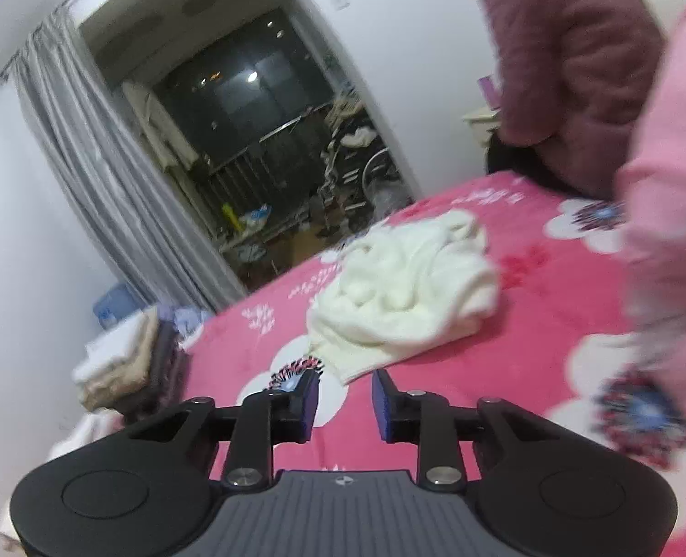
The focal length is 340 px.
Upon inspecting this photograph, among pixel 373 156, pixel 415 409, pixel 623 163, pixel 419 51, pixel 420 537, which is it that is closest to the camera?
pixel 420 537

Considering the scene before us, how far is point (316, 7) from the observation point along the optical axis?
4.480 feet

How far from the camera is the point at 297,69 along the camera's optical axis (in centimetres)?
284.4

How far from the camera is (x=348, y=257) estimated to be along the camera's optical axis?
2.111ft

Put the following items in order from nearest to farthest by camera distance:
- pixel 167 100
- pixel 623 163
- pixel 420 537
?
pixel 420 537, pixel 623 163, pixel 167 100

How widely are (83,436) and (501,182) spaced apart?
3.407ft

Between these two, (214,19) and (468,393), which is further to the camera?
(214,19)

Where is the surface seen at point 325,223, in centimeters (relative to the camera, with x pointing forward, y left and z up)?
(248.6, 12.8, 40.4)

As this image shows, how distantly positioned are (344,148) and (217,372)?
69.05 inches

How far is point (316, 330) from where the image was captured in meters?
0.60

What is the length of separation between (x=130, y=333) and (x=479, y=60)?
72.85 inches

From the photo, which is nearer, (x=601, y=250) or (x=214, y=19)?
(x=601, y=250)

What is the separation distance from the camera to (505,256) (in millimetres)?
508

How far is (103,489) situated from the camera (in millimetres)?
42

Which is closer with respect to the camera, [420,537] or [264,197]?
[420,537]

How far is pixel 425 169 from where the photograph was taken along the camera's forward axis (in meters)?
1.70

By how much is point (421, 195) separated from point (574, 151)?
52.03 inches

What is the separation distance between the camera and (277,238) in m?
3.02

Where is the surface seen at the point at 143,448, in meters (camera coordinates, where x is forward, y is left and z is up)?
(0.056, 0.043, -0.036)

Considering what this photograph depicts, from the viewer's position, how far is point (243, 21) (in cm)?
250.6

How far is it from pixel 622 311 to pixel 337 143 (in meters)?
2.04

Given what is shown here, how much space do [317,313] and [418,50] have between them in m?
1.52

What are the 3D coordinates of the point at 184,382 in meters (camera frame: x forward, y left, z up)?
(0.727, 0.384, -0.247)
